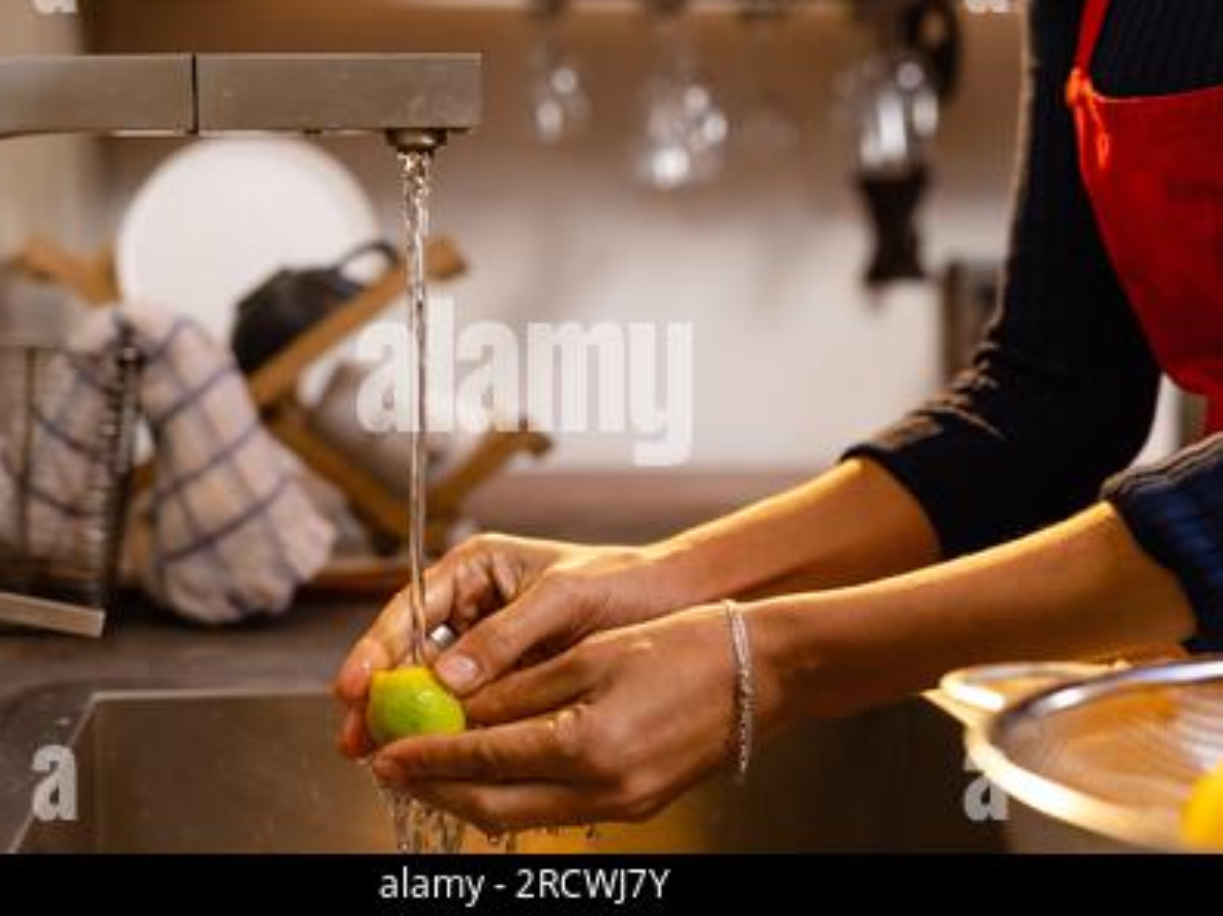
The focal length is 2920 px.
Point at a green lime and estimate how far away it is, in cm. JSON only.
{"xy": [411, 706], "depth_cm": 143.4}
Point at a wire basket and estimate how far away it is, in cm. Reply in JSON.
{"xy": [20, 430], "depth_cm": 183.6}
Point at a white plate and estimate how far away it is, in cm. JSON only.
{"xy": [237, 222], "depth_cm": 230.5}
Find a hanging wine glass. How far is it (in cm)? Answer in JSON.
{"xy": [678, 100], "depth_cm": 240.0}
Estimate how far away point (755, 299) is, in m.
2.644
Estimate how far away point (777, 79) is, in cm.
262.8
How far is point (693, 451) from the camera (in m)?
2.646
